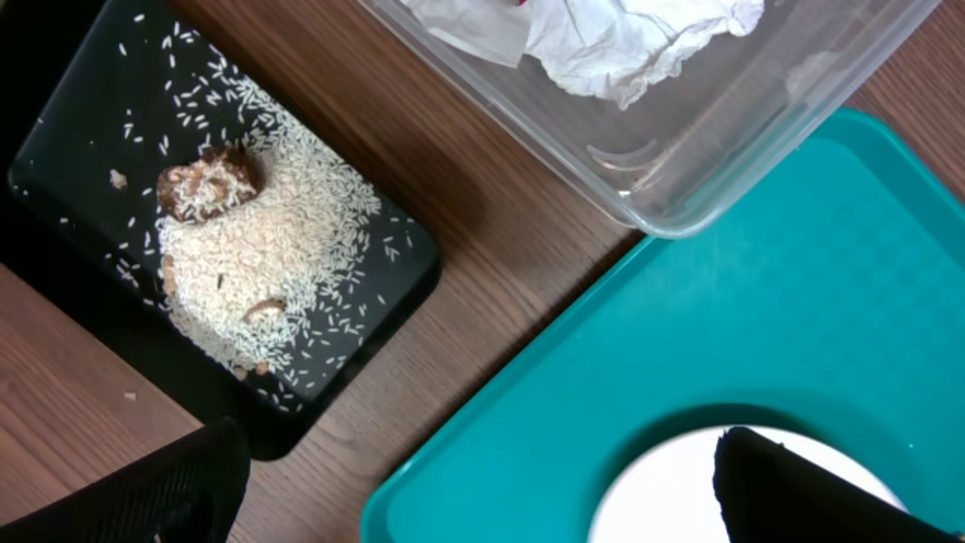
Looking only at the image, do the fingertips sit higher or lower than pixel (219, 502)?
The fingertips are higher in the image.

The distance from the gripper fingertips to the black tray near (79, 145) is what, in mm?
The fingertips are 357 mm from the black tray near (79, 145).

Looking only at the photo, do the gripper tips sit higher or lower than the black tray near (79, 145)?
The gripper tips are lower in the photo.

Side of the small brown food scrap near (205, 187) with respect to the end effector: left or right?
From what I can see, left.

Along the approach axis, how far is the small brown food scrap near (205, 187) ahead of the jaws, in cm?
20.6 cm from the fingertips.

